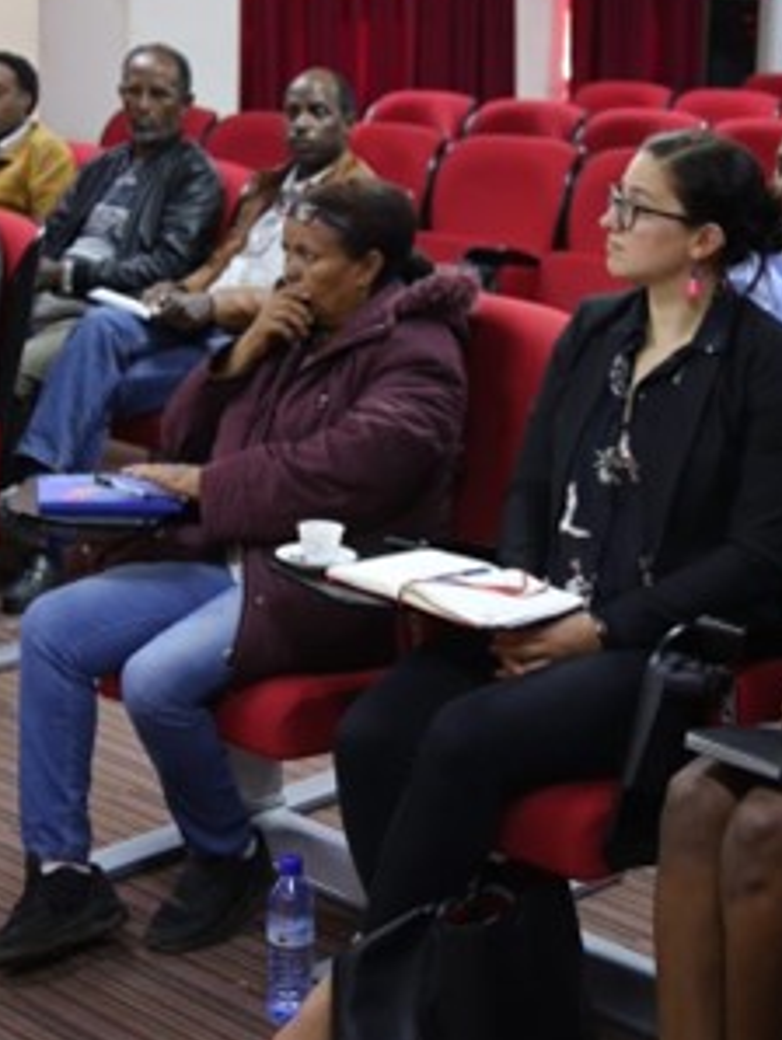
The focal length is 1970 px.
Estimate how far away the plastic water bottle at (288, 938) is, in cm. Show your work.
Edge pixels: (290, 852), (290, 1020)
True span ≈ 24.6 cm
Apparent span = 1020 − 852 = 168 px
Distance = focal length × true span / apparent span = 1970 × 24.6 / 168 = 288.5 cm
